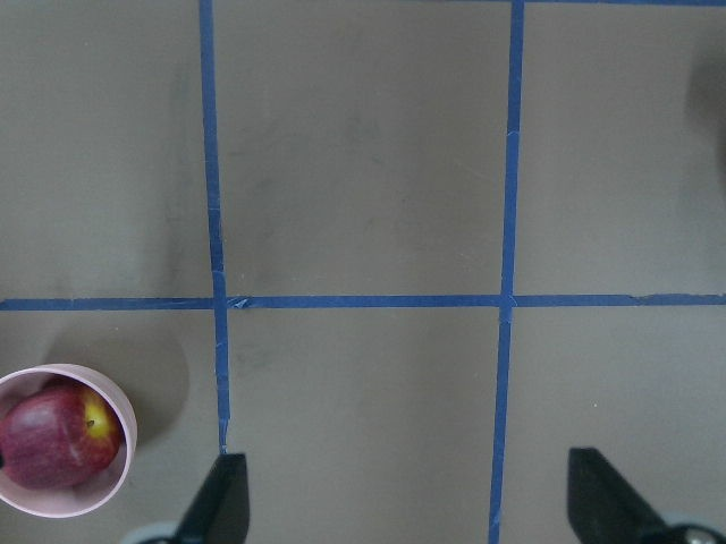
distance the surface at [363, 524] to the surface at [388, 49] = 0.40 m
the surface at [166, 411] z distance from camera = 0.44 m
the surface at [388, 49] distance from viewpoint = 0.40 m
